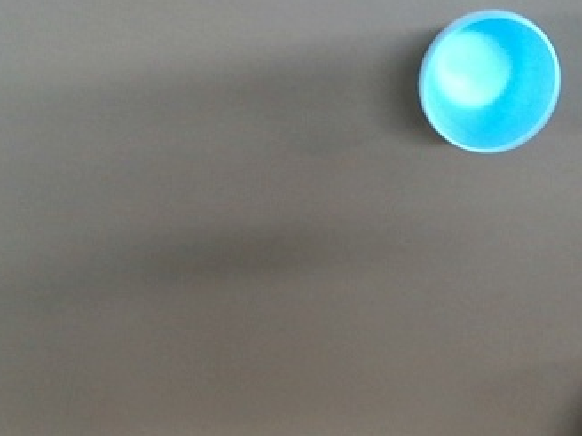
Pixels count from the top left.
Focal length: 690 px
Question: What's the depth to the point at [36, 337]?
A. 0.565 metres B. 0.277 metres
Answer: A

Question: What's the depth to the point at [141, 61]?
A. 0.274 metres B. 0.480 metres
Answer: B

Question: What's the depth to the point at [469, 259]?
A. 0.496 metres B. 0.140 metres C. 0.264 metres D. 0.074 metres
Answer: A

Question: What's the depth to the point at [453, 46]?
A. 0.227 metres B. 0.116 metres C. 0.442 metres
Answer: C

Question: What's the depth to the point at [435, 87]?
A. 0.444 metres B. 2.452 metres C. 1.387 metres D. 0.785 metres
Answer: A

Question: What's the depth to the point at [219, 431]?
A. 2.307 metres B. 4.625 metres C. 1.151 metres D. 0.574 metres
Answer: D

